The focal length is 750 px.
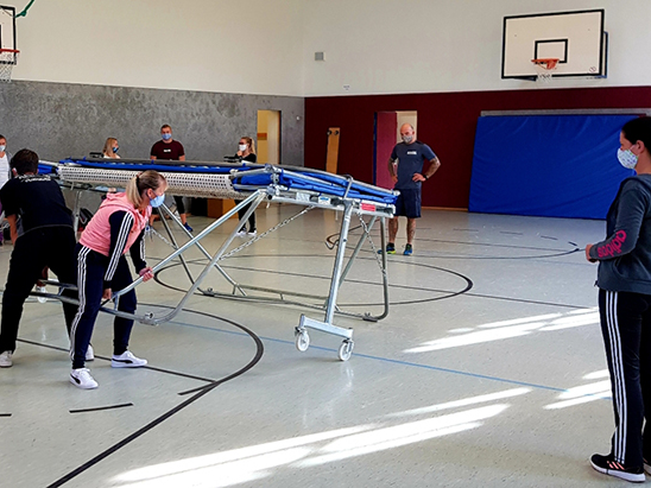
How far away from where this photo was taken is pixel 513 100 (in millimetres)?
16332

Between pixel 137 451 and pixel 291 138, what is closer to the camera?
pixel 137 451

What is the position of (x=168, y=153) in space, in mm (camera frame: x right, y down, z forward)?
(-2857, -1639, 13635)

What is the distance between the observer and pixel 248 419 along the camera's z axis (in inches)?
160

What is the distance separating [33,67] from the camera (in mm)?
12454

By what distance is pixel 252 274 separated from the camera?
8.54 metres

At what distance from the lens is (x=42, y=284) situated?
541 centimetres

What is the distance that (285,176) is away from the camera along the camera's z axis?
4.96 m

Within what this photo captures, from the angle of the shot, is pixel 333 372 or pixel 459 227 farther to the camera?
pixel 459 227

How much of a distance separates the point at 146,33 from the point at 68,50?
1.92 meters

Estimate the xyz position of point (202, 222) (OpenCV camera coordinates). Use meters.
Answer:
(-2.35, -0.41, 14.36)

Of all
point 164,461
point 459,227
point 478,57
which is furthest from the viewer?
point 478,57

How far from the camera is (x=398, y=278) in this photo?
839cm

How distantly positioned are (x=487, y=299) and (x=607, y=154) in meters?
9.09

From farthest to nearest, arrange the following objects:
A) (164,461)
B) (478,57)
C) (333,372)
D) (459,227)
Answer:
(478,57)
(459,227)
(333,372)
(164,461)

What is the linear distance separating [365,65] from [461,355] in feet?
45.0

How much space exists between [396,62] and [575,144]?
4.66 meters

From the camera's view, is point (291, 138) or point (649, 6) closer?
point (649, 6)

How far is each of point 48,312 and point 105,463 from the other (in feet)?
11.1

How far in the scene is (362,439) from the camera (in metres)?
3.81

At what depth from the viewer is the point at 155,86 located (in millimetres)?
14820

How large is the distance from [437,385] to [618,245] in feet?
5.89

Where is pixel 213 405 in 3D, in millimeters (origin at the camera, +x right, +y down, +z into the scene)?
(-639, 919, 4274)
